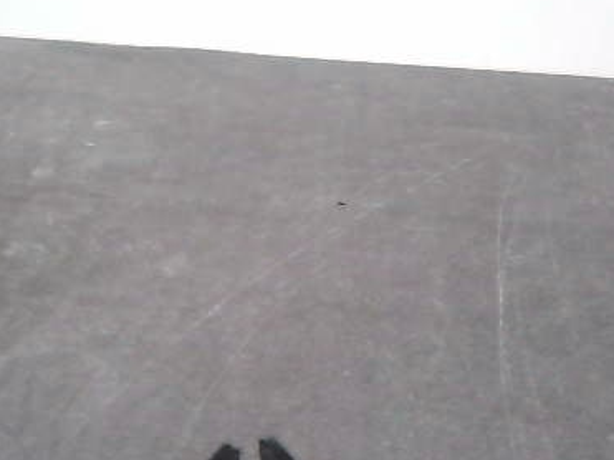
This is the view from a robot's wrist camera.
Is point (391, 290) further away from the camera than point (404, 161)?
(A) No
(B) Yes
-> A
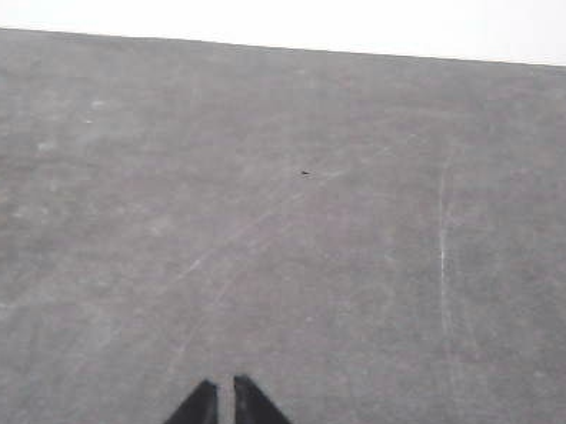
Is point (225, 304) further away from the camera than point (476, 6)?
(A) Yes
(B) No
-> B
